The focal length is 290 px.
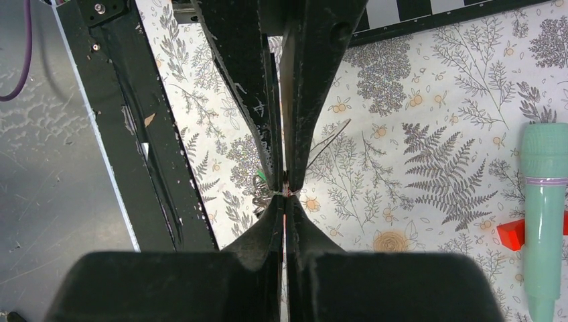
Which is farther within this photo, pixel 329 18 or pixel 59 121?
pixel 59 121

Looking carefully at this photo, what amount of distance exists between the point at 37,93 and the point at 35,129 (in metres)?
0.058

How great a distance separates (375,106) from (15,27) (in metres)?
0.563

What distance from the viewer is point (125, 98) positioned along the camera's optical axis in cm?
43.1

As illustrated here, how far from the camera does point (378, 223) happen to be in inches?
15.31

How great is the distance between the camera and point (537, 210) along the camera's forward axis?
32.9cm

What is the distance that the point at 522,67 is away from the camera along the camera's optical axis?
0.347 metres

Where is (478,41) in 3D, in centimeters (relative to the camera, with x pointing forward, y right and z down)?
(35.2, 23.6, -15.1)

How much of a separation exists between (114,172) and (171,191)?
9.8 centimetres

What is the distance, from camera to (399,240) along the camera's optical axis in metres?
0.387

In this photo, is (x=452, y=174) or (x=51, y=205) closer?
(x=452, y=174)

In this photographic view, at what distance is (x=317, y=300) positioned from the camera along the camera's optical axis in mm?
31

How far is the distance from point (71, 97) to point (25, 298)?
0.353 metres

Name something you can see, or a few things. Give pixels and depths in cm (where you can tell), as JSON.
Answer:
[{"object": "red cap", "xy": [514, 235], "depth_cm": 34.3}, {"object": "green tag", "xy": [260, 174]}]

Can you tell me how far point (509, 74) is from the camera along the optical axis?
1.148 ft

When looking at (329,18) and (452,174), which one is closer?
(329,18)

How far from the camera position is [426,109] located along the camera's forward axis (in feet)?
1.207

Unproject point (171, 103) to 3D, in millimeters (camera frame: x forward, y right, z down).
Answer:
(421, -169, -88)
